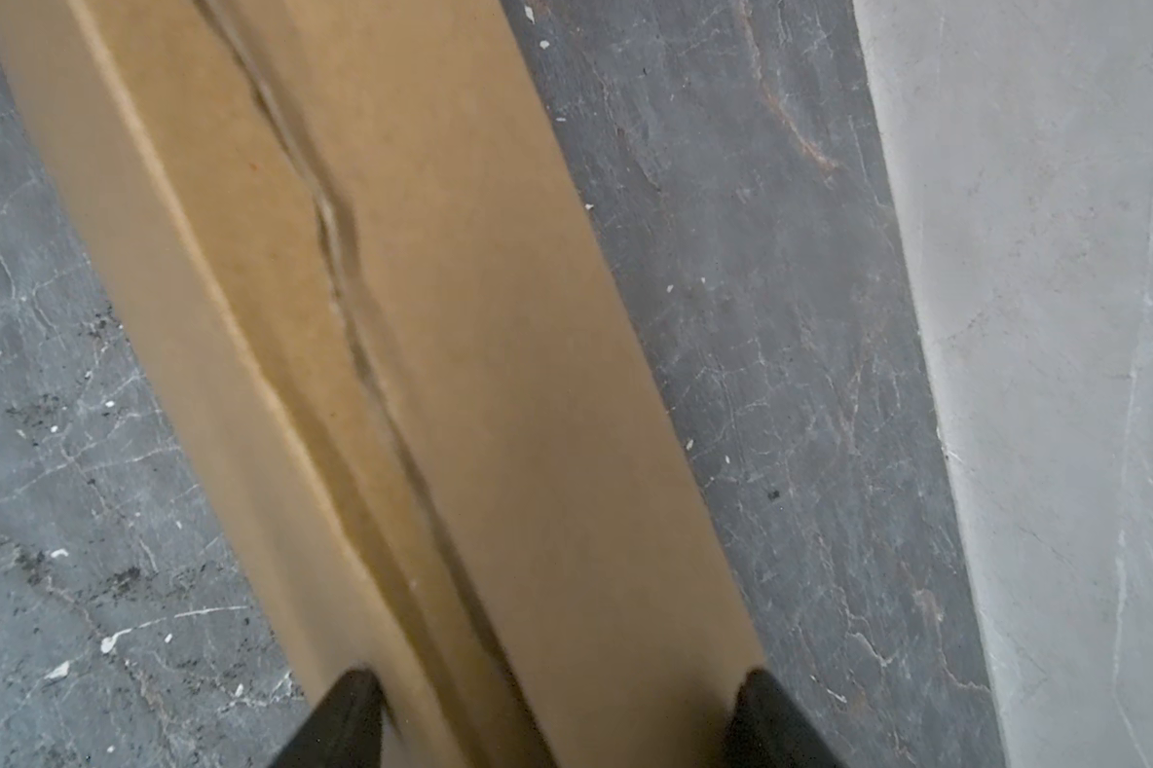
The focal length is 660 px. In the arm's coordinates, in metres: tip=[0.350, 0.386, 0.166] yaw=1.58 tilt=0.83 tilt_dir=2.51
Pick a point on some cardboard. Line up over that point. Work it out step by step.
Cardboard: pixel (263, 62)
Going straight down, the gripper lands at: (549, 699)
Offset right in the picture: about -0.045 m
Offset up in the picture: about 0.072 m
Picture right, in the arm's axes = (cos(yaw), sin(yaw)) = (cos(1.58), sin(1.58)) = (-0.009, 1.000)
Picture up, in the arm's axes = (-sin(yaw), cos(yaw)) = (-1.000, -0.009)
Move = offset right * picture right + offset up * picture up = -0.045 * (-0.009, 1.000) + 0.072 * (-1.000, -0.009) = (-0.072, -0.046) m
Goal = tip + move = (0.350, 0.386) + (-0.072, -0.046) = (0.278, 0.340) m
Length of the move = sqrt((-0.072)^2 + (-0.046)^2) = 0.085 m
Lined up to begin with (within 0.02 m)? 0.085 >= 0.02, so no
